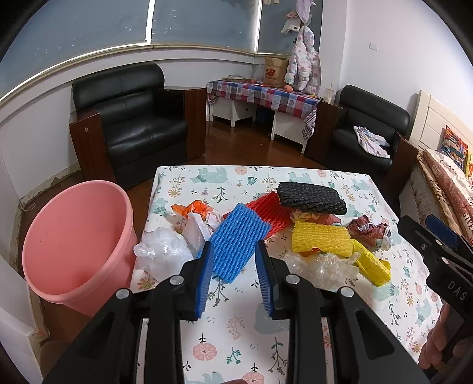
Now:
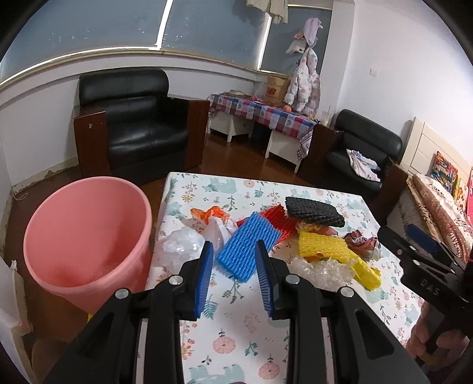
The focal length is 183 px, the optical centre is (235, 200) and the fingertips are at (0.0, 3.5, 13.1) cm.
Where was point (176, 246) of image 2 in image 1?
[147, 250]
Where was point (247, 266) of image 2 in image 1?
[231, 266]
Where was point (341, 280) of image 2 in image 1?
[342, 278]
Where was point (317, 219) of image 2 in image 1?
[313, 207]
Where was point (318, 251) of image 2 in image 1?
[314, 246]
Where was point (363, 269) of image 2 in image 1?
[370, 262]
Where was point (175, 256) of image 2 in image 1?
[148, 260]
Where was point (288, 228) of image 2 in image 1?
[283, 218]
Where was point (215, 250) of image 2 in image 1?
[197, 249]
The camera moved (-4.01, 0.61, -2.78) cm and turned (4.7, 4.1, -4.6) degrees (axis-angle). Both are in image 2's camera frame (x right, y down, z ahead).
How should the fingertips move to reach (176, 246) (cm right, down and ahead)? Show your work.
In image 1: (147, 250)
Lens distortion: too large to triangulate
Depth ≈ 17.3 cm
Right of the camera ≈ -5.9 cm
Down from the camera ≈ 4.6 cm
From the fingertips = (right, down, depth) - fingertips = (-5.9, 4.6, 17.3) - (0.0, 3.5, 13.1) = (-5.9, 1.1, 4.2) cm
Between the fingers? no
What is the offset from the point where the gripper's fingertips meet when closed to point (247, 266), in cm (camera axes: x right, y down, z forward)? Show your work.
In image 1: (231, 266)
Lens distortion: small
Corrected for the turn = (231, 266) rotated by (-4.7, -4.1, 4.6) degrees = (211, 283)
Disparity in x = 211 - 247 = -36 px
Pixels from centre = 211 - 235 = -24 px
Depth = (focal length * move right - pixels from centre * move ahead) / disparity = (183 * (-4.01) - (-24) * (-2.78)) / (-36) = (-733.83 - 66.72) / (-36) = -800.55 / (-36) = 22.2 cm
Right of the camera ≈ 1.6 cm
Down from the camera ≈ 8.4 cm
From the fingertips = (right, down, depth) - fingertips = (1.6, 8.4, 22.2) - (0.0, 3.5, 13.1) = (1.6, 4.9, 9.1) cm
Between the fingers? no
